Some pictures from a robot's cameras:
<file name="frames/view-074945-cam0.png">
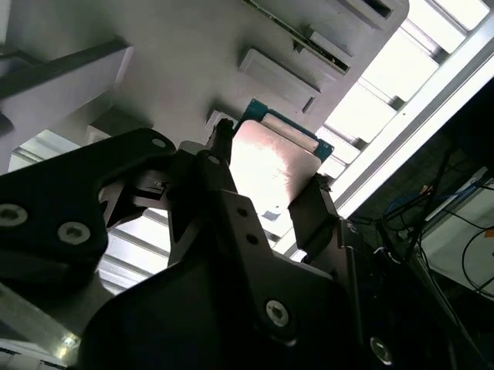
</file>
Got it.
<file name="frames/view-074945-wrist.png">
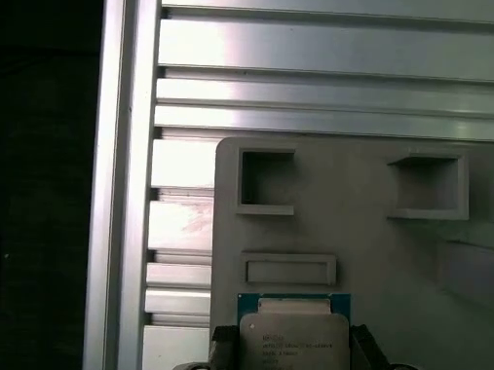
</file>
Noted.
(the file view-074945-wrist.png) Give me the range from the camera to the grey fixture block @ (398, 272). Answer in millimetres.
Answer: About 237 millimetres
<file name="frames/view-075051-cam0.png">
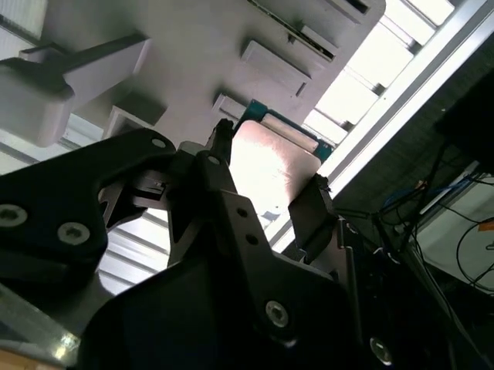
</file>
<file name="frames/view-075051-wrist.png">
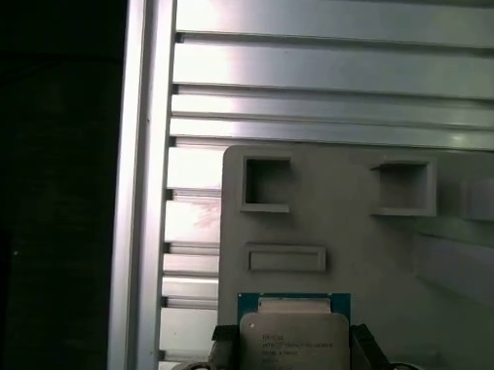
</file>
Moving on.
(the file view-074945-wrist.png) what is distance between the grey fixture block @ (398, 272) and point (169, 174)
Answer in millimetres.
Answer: About 159 millimetres
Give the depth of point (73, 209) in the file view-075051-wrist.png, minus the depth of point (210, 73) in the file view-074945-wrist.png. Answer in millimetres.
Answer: 890 millimetres
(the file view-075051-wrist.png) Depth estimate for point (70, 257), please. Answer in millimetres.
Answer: About 1139 millimetres
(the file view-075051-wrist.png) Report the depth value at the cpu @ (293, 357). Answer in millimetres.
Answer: About 146 millimetres
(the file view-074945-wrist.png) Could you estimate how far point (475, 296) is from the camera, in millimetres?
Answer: About 195 millimetres
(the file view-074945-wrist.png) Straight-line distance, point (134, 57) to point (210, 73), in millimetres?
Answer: About 52 millimetres
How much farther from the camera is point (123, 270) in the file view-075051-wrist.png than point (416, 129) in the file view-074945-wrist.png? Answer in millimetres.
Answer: 44 millimetres
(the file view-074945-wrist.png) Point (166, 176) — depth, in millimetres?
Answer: About 254 millimetres
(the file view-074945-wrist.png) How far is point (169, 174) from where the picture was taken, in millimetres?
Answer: About 254 millimetres
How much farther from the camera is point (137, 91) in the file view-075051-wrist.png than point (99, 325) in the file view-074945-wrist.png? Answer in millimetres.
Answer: 47 millimetres
